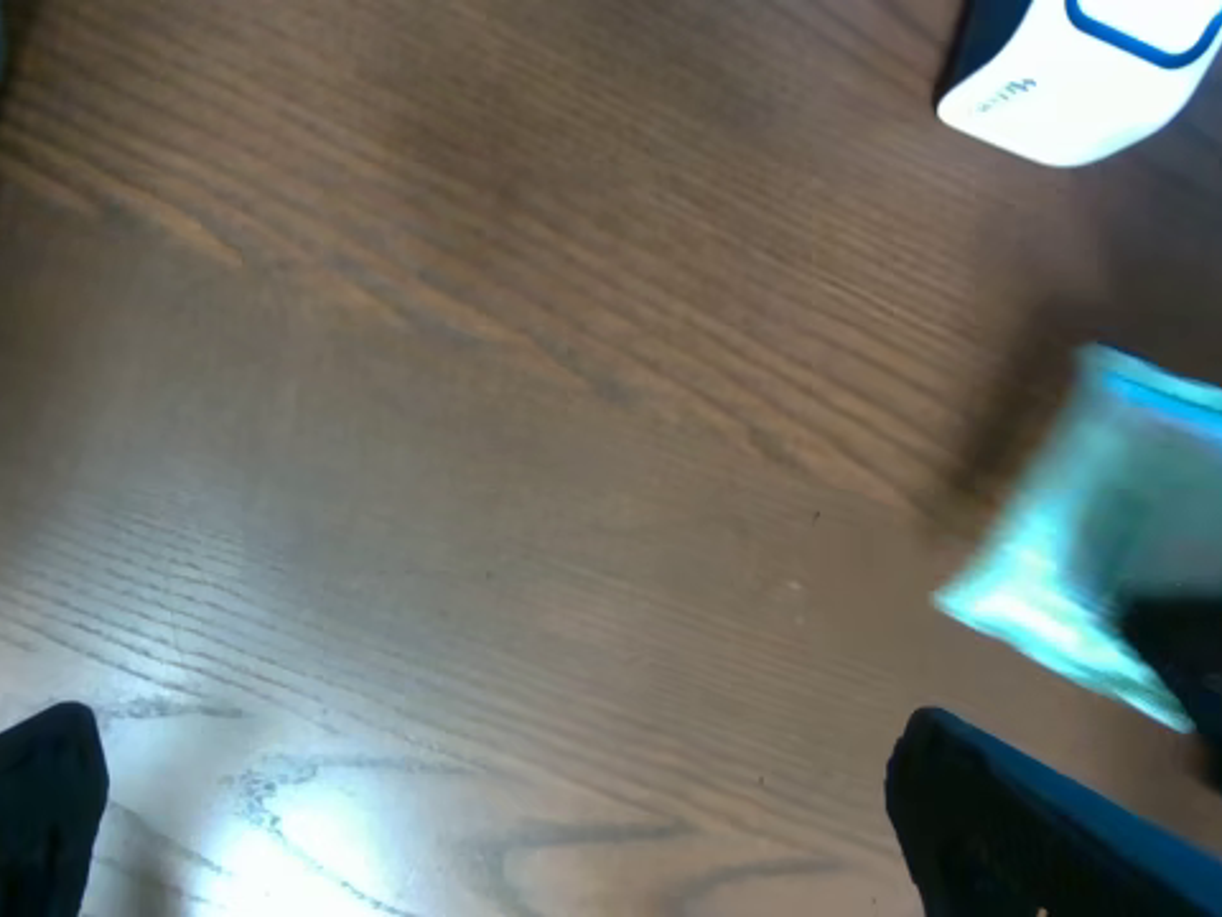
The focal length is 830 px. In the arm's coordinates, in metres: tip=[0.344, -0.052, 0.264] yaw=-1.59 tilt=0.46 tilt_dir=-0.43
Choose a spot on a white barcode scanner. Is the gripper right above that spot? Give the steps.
White barcode scanner: pixel (1078, 72)
Spot straight below the gripper: (365, 511)
Gap right in the picture ≈ 0.297 m
Gap up in the picture ≈ 0.194 m
Picture right, in the arm's axes = (cos(yaw), sin(yaw)) = (cos(-1.59), sin(-1.59)) = (-0.019, -1.000)
Picture up, in the arm's axes = (-sin(yaw), cos(yaw)) = (1.000, -0.019)
Move = gap right * picture right + gap up * picture up = 0.297 * (-0.019, -1.000) + 0.194 * (1.000, -0.019) = (0.188, -0.301) m
Goal = tip + move = (0.344, -0.052) + (0.188, -0.301) = (0.532, -0.353) m
Length of the move = sqrt(0.188^2 + (-0.301)^2) = 0.355 m
Lined up (within 0.02 m)? 0.355 >= 0.02, so no
